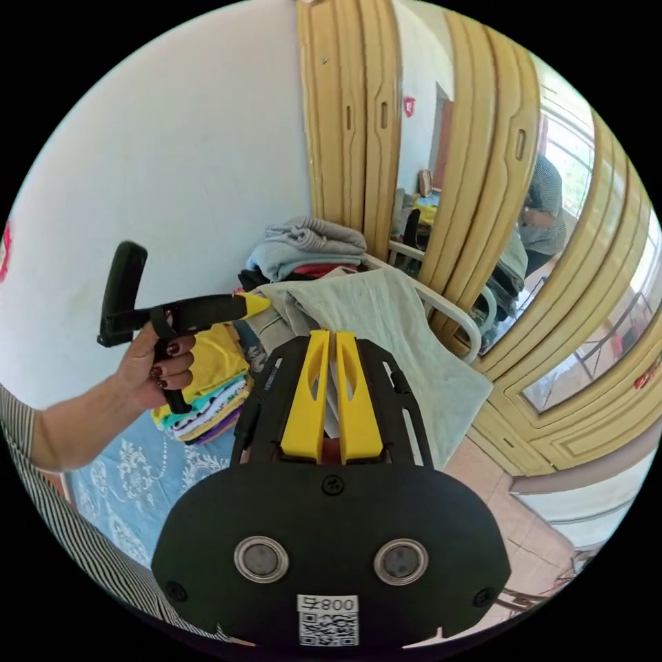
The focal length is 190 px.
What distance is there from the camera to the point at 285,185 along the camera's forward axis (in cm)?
79.2

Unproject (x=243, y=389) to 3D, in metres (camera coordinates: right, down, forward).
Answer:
(-0.273, 0.160, 0.541)

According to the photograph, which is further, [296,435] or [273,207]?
[273,207]

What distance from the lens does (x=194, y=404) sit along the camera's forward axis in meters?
0.473

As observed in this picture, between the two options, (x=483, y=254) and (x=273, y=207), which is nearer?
(x=483, y=254)

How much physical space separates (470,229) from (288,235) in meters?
0.682

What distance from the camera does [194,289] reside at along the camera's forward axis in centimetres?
76.7

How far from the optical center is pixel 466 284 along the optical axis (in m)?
0.705

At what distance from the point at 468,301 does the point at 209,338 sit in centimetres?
107.5

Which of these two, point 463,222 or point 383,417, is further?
point 463,222

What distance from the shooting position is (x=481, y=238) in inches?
20.96

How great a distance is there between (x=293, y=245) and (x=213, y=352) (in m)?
0.440

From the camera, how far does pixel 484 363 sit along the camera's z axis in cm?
84.1

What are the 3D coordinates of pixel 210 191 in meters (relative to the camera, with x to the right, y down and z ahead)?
(-0.527, -0.632, 0.593)

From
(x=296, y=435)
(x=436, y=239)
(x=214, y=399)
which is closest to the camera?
(x=296, y=435)

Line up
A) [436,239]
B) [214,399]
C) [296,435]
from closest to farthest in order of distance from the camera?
1. [296,435]
2. [214,399]
3. [436,239]

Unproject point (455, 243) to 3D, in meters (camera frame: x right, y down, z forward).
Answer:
(0.493, -0.373, 0.623)

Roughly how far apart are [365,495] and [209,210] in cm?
100.9

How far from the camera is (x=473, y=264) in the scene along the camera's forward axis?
625mm

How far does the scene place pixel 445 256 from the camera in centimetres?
68.7

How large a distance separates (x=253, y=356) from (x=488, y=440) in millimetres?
1250

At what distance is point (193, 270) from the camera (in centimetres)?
72.5

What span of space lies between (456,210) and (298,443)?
83.0 centimetres
